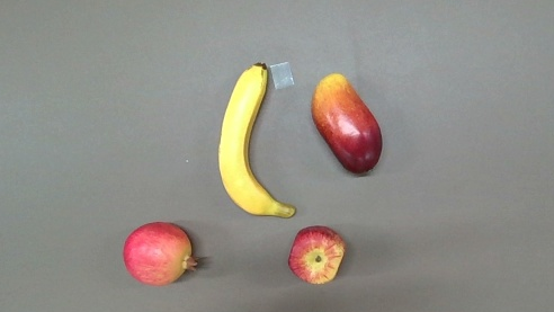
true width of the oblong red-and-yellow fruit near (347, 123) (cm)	6.1
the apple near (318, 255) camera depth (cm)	51.1
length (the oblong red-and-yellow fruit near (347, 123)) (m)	0.117
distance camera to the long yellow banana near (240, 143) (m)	0.523
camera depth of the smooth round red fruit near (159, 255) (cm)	51.1
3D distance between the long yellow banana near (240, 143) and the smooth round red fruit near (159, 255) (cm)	16.2
